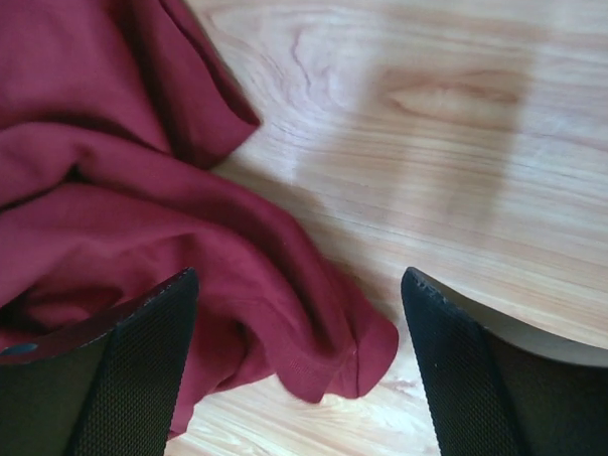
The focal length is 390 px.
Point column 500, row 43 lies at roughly 13.6 centimetres from the camera.
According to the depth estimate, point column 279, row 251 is 18.7 centimetres from the camera.
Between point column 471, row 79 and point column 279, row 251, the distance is 10.9 centimetres.
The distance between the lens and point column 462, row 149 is 15.5 centimetres.
